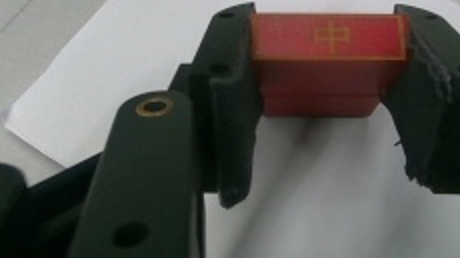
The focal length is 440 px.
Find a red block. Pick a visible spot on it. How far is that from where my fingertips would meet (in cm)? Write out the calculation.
Where the fingertips would meet: pixel (313, 65), depth ~ 10.8 cm
Red block: pixel (327, 63), depth ~ 8.1 cm
Forward = object depth - fingertip depth = 8.1 - 10.8 = -2.7 cm
Right of the fingertips ~ 0.1 cm
Down from the fingertips ~ 0.1 cm
Total distance = sqrt(forward**2 + right**2 + down**2) = sqrt((-2.7)**2 + 0.1**2 + 0.1**2) = 2.7 cm
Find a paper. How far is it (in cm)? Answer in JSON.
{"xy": [341, 227], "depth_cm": 11.7}
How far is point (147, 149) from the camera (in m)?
0.06
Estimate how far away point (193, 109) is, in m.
0.07
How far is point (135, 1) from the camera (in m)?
0.14
